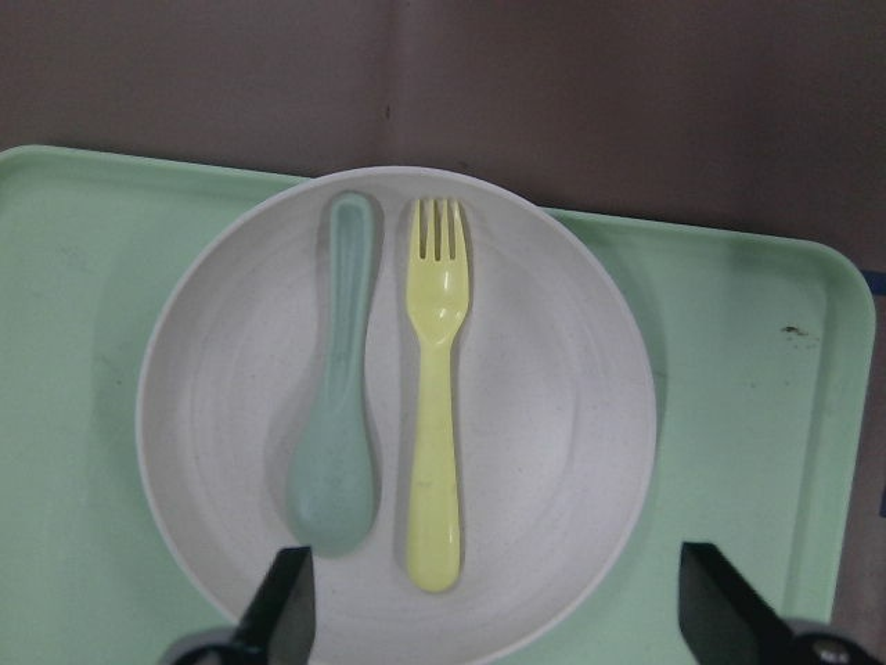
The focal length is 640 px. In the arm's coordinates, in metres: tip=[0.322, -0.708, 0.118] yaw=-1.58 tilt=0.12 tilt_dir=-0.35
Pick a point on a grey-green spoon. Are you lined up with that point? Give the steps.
Grey-green spoon: at (339, 416)
Spot straight below the gripper: (466, 474)
Offset right in the image ~ -0.051 m
Offset up in the image ~ 0.027 m
Image right, in the arm's axes = (cos(yaw), sin(yaw)) = (cos(-1.58), sin(-1.58)) = (-0.009, -1.000)
Image up, in the arm's axes = (-sin(yaw), cos(yaw)) = (1.000, -0.009)
Move = offset right * image right + offset up * image up = -0.051 * (-0.009, -1.000) + 0.027 * (1.000, -0.009) = (0.027, 0.051) m
Target = tip + move = (0.322, -0.708) + (0.027, 0.051) = (0.349, -0.657) m
Distance to move = sqrt(0.027**2 + 0.051**2) = 0.058 m
Lined up (within 0.02 m)? 0.058 >= 0.02, so no
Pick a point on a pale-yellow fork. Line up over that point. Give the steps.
Pale-yellow fork: at (439, 402)
Spot straight below the gripper: (466, 474)
Offset right in the image ~ -0.010 m
Offset up in the image ~ 0.032 m
Image right, in the arm's axes = (cos(yaw), sin(yaw)) = (cos(-1.58), sin(-1.58)) = (-0.009, -1.000)
Image up, in the arm's axes = (-sin(yaw), cos(yaw)) = (1.000, -0.009)
Move = offset right * image right + offset up * image up = -0.010 * (-0.009, -1.000) + 0.032 * (1.000, -0.009) = (0.032, 0.010) m
Target = tip + move = (0.322, -0.708) + (0.032, 0.010) = (0.354, -0.698) m
Distance to move = sqrt(0.032**2 + 0.010**2) = 0.034 m
Lined up already (within 0.02 m)? 0.034 >= 0.02, so no
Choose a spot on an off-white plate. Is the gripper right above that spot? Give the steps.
Off-white plate: at (554, 416)
Spot straight below the gripper: (466, 474)
Offset right in the image ~ 0.038 m
Offset up in the image ~ 0.024 m
Image right, in the arm's axes = (cos(yaw), sin(yaw)) = (cos(-1.58), sin(-1.58)) = (-0.009, -1.000)
Image up, in the arm's axes = (-sin(yaw), cos(yaw)) = (1.000, -0.009)
Move = offset right * image right + offset up * image up = 0.038 * (-0.009, -1.000) + 0.024 * (1.000, -0.009) = (0.024, -0.038) m
Target = tip + move = (0.322, -0.708) + (0.024, -0.038) = (0.346, -0.746) m
Distance to move = sqrt(0.024**2 + (-0.038)**2) = 0.045 m
Lined up (within 0.02 m)? 0.045 >= 0.02, so no
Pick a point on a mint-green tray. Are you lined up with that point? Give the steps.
Mint-green tray: at (749, 347)
Spot straight below the gripper: (466, 474)
Offset right in the image ~ 0.124 m
Offset up in the image ~ 0.052 m
Image right, in the arm's axes = (cos(yaw), sin(yaw)) = (cos(-1.58), sin(-1.58)) = (-0.009, -1.000)
Image up, in the arm's axes = (-sin(yaw), cos(yaw)) = (1.000, -0.009)
Move = offset right * image right + offset up * image up = 0.124 * (-0.009, -1.000) + 0.052 * (1.000, -0.009) = (0.051, -0.124) m
Target = tip + move = (0.322, -0.708) + (0.051, -0.124) = (0.373, -0.832) m
Distance to move = sqrt(0.051**2 + (-0.124)**2) = 0.134 m
Lined up (within 0.02 m)? 0.134 >= 0.02, so no
